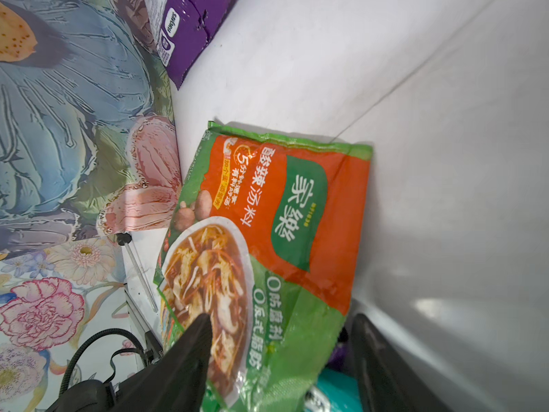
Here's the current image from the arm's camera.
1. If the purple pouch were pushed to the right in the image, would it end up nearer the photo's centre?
yes
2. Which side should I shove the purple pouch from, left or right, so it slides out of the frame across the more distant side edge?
left
